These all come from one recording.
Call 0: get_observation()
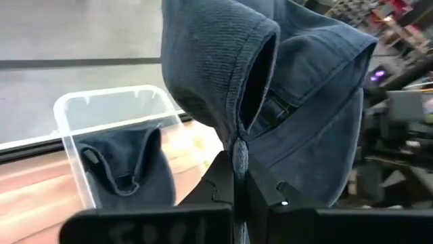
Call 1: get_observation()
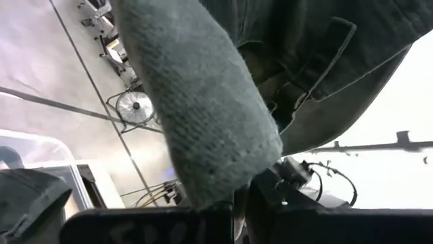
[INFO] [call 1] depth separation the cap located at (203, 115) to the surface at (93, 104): 103.3 inches.
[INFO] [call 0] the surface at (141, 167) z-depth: 17.1 inches.
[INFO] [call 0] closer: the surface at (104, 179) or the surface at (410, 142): The surface at (410, 142).
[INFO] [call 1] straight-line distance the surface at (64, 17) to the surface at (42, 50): 52.8 inches.
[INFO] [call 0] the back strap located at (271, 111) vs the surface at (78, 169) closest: The back strap located at (271, 111).
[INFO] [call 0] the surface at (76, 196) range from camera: 15.8 inches.
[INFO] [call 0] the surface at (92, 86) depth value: 60.4 inches.
